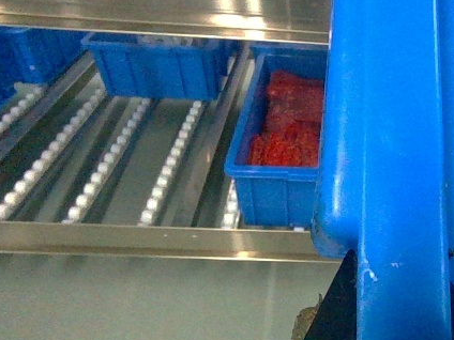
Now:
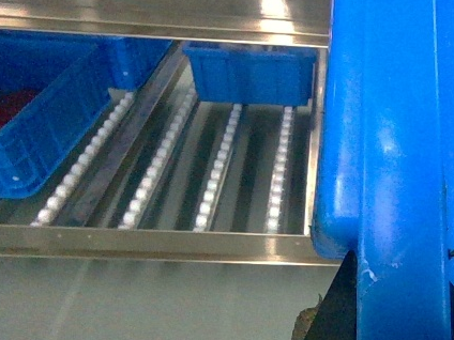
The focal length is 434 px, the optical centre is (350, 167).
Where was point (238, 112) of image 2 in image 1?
[145, 107]
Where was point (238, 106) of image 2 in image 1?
[146, 100]
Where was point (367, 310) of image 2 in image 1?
on the gripper
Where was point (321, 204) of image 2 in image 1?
moved
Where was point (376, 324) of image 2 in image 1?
on the gripper
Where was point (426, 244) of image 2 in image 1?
on the gripper
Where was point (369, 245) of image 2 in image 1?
moved
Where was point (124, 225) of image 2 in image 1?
out of view
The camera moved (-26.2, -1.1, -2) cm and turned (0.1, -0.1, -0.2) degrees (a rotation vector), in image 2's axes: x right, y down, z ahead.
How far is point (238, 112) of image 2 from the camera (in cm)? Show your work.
Match in image 1: (145, 107)
Lens distortion: small
Corrected for the turn = (145, 107) rotated by (-0.1, 0.1, 0.2) degrees = (146, 107)
Disparity in x = 146 − 238 = -92 px
Pixels from centre = 146 − 350 = -204 px
Depth = (focal length × move right − pixels from centre × move ahead) ÷ disparity = (434 × (-26.2) − (-204) × (-2)) ÷ (-92) = (-11370.8 − 408) ÷ (-92) = -11778.8 ÷ (-92) = 128.0 cm
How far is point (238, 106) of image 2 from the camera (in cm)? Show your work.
Match in image 1: (146, 100)
Lens distortion: small
Corrected for the turn = (146, 100) rotated by (-0.1, 0.1, 0.2) degrees = (147, 100)
Disparity in x = 147 − 238 = -91 px
Pixels from centre = 147 − 350 = -203 px
Depth = (focal length × move right − pixels from centre × move ahead) ÷ disparity = (434 × (-26.2) − (-203) × (-2)) ÷ (-91) = (-11370.8 − 406) ÷ (-91) = -11776.8 ÷ (-91) = 129.4 cm
